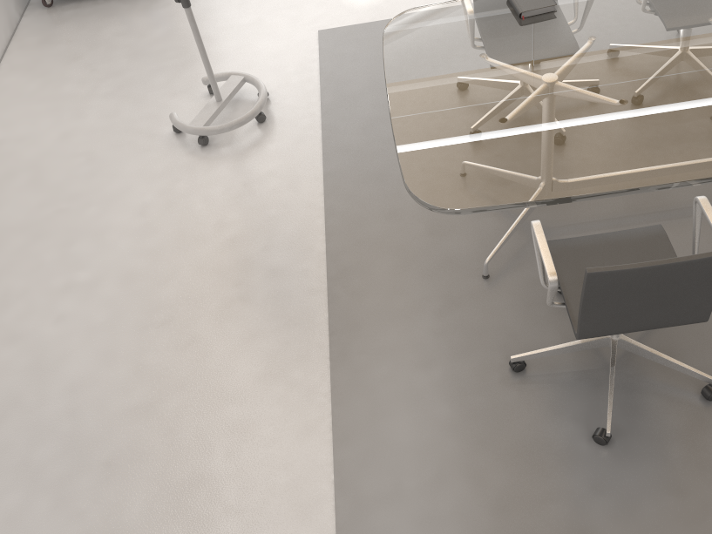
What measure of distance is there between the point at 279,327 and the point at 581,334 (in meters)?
1.32

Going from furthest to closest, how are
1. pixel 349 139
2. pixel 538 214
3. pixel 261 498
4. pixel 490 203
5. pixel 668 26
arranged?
pixel 349 139
pixel 538 214
pixel 668 26
pixel 261 498
pixel 490 203

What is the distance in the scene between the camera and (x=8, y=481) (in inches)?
115

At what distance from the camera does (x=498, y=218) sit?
3439 mm

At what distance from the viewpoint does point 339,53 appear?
180 inches

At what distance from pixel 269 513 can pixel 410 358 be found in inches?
30.8

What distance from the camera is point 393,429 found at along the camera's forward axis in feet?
9.17

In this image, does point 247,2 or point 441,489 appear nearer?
point 441,489

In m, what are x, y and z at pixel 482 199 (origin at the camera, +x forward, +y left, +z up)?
(2.49, -0.41, 0.22)

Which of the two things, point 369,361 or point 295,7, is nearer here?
point 369,361

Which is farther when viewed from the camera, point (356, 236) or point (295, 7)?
point (295, 7)

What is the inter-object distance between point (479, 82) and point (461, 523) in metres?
1.60

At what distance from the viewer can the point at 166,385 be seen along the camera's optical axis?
10.2 ft

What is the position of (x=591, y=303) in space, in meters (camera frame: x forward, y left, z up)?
(2.25, -0.69, -0.11)

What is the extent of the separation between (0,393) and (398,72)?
2076mm

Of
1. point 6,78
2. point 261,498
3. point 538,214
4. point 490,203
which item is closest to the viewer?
point 490,203

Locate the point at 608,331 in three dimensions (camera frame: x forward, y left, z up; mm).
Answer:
(2383, -789, -201)

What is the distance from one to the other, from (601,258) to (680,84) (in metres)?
0.71

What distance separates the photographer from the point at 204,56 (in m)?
4.03

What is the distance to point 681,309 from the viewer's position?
2.31 meters

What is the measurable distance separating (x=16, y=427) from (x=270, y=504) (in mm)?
1127

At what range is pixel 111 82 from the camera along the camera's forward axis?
15.6ft

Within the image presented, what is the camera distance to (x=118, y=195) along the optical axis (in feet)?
13.1
